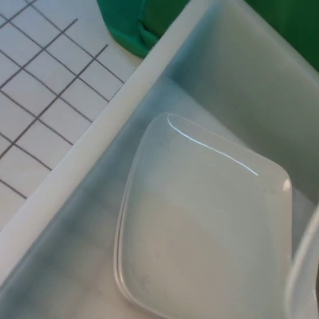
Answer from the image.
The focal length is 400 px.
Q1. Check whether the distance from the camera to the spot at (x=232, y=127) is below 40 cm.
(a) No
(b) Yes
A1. a

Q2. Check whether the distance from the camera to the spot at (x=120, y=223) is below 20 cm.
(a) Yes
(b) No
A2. b

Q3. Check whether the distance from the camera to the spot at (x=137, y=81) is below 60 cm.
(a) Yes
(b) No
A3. a

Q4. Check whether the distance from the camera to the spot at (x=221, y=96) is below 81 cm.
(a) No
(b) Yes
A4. b

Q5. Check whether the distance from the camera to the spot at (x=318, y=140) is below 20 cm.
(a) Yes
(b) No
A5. b

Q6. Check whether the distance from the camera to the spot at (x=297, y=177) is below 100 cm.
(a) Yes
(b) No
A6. a

